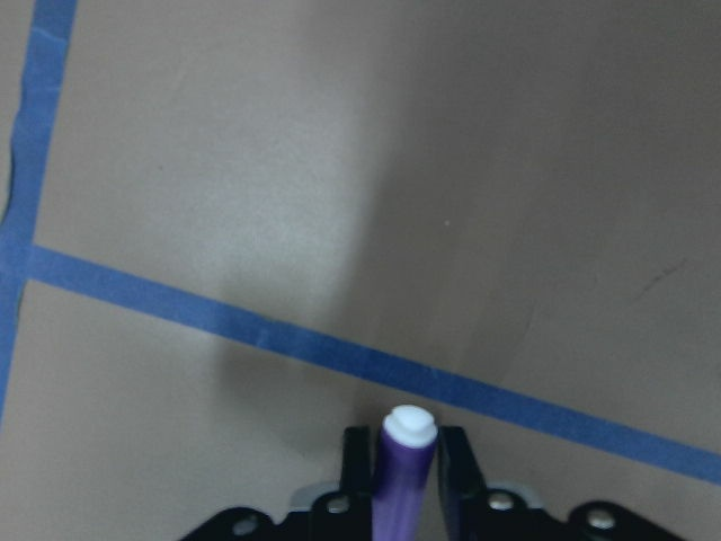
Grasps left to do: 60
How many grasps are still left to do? There are 60 grasps left to do.
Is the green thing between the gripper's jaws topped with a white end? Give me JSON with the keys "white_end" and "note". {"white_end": true, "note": "The thing between the jaws is purple, not green."}
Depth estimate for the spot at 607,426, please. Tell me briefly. 15.9 centimetres, roughly.
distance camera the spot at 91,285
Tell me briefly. It's 14.5 centimetres away.
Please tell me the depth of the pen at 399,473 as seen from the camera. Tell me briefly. 14.1 centimetres.
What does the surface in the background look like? Plain, flat and greyish-beige
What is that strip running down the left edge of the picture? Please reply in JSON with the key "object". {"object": "blue tape"}
